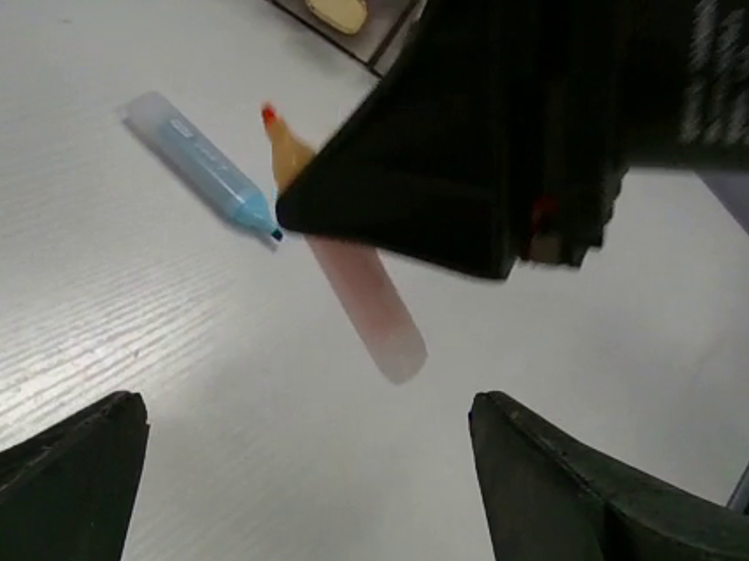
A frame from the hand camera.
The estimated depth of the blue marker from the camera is 34.9 cm.
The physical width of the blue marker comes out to 2.2 cm.
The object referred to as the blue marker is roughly 10.2 cm long.
